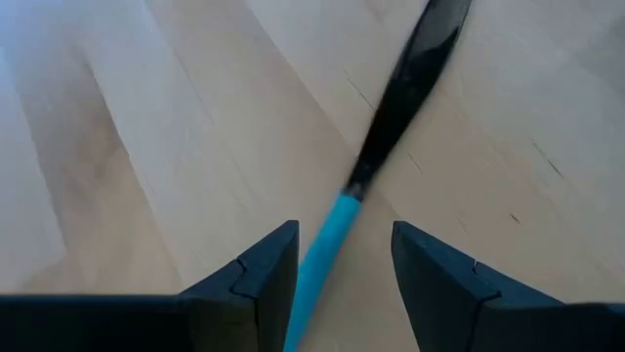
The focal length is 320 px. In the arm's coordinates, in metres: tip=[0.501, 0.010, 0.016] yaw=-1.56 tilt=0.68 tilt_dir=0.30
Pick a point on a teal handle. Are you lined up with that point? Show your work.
Teal handle: at (315, 268)
Spot straight below the gripper: (351, 240)
Offset right in the picture ≈ -0.013 m
Offset up in the picture ≈ -0.011 m
Picture right, in the arm's axes = (cos(yaw), sin(yaw)) = (cos(-1.56), sin(-1.56)) = (0.011, -1.000)
Picture up, in the arm's axes = (-sin(yaw), cos(yaw)) = (1.000, 0.011)
Move = offset right × picture right + offset up × picture up = -0.013 × (0.011, -1.000) + (-0.011) × (1.000, 0.011) = (-0.011, 0.013) m
Goal = tip + move = (0.501, 0.010) + (-0.011, 0.013) = (0.490, 0.023) m
Length of the move = √((-0.011)² + 0.013²) = 0.017 m
Lined up (within 0.02 m)? 0.017 < 0.02, so yes
